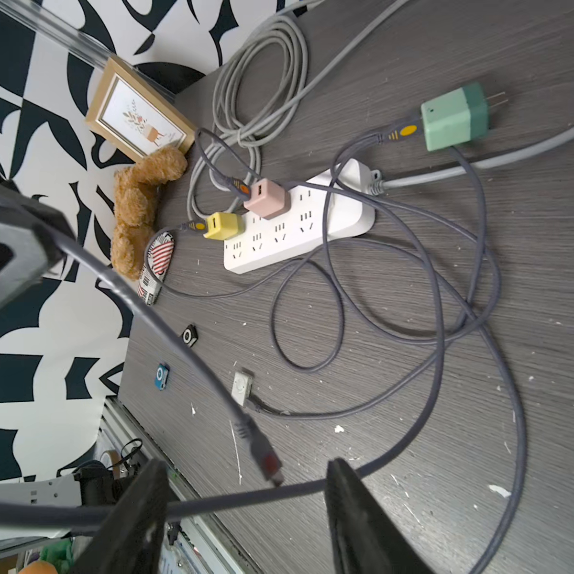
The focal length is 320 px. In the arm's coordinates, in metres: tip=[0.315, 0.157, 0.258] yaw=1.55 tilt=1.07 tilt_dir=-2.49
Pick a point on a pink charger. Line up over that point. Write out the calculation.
Pink charger: at (270, 200)
Where the gripper would land: (487, 426)
Offset right in the picture ~ -0.159 m
Offset up in the picture ~ 0.226 m
Picture right, in the arm's axes = (cos(yaw), sin(yaw)) = (cos(1.55), sin(1.55)) = (0.021, 1.000)
Picture up, in the arm's axes = (-sin(yaw), cos(yaw)) = (-1.000, 0.021)
Move = offset right * picture right + offset up * picture up = -0.159 * (0.021, 1.000) + 0.226 * (-1.000, 0.021) = (-0.229, -0.154) m
Target = tip + move = (0.315, 0.157) + (-0.229, -0.154) = (0.086, 0.003) m
Length of the move = sqrt((-0.229)**2 + (-0.154)**2) = 0.276 m
Lined up before the move (within 0.02 m)? 0.276 >= 0.02, so no
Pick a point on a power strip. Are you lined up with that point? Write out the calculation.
Power strip: at (273, 240)
Where the gripper would land: (487, 426)
Offset right in the picture ~ -0.190 m
Offset up in the picture ~ 0.199 m
Picture right, in the arm's axes = (cos(yaw), sin(yaw)) = (cos(1.55), sin(1.55)) = (0.021, 1.000)
Picture up, in the arm's axes = (-sin(yaw), cos(yaw)) = (-1.000, 0.021)
Move = offset right * picture right + offset up * picture up = -0.190 * (0.021, 1.000) + 0.199 * (-1.000, 0.021) = (-0.203, -0.186) m
Target = tip + move = (0.315, 0.157) + (-0.203, -0.186) = (0.112, -0.029) m
Length of the move = sqrt((-0.203)**2 + (-0.186)**2) = 0.275 m
Lined up (within 0.02 m)? 0.275 >= 0.02, so no
